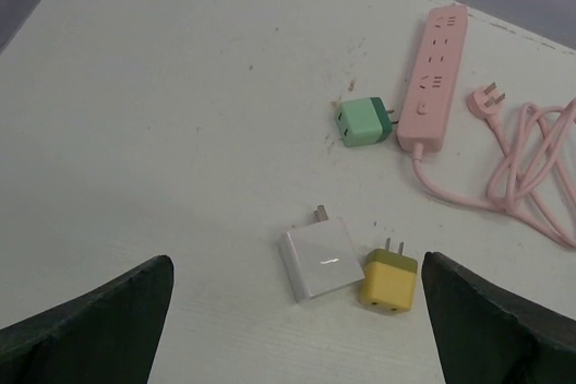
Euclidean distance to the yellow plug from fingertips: 216 mm.
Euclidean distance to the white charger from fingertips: 192 mm.
